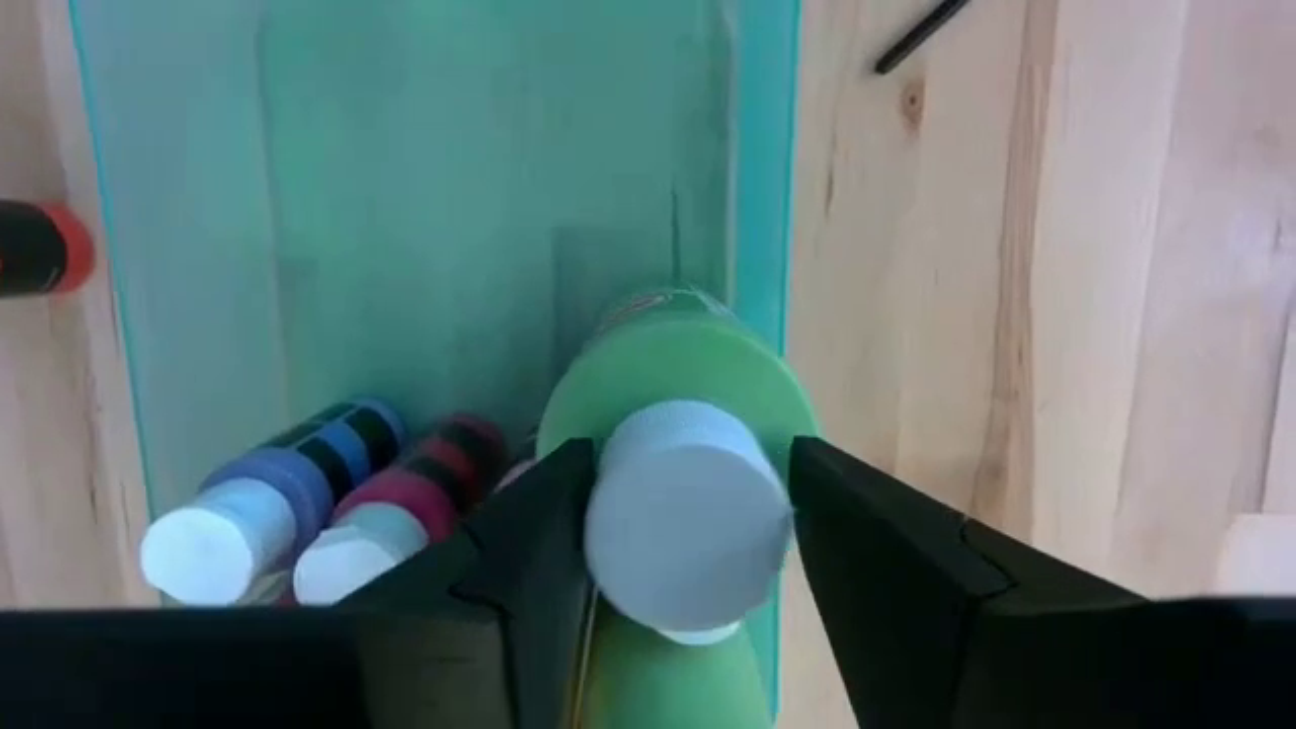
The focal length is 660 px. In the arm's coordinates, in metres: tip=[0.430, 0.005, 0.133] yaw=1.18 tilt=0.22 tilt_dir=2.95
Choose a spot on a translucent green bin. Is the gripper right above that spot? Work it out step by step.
Translucent green bin: pixel (406, 223)
Spot straight below the gripper: (708, 471)
Error right in the image ≈ -0.103 m
Error up in the image ≈ 0.048 m
Image right, in the arm's axes = (cos(yaw), sin(yaw)) = (cos(1.18), sin(1.18)) = (0.381, 0.925)
Image up, in the arm's axes = (-sin(yaw), cos(yaw)) = (-0.925, 0.381)
Move = error right × image right + error up × image up = -0.103 × (0.381, 0.925) + 0.048 × (-0.925, 0.381) = (-0.084, -0.077) m
Goal = tip + move = (0.430, 0.005) + (-0.084, -0.077) = (0.346, -0.072) m
Length of the move = √((-0.084)² + (-0.077)²) = 0.114 m
Lined up (within 0.02 m)? 0.114 ≥ 0.02, so no
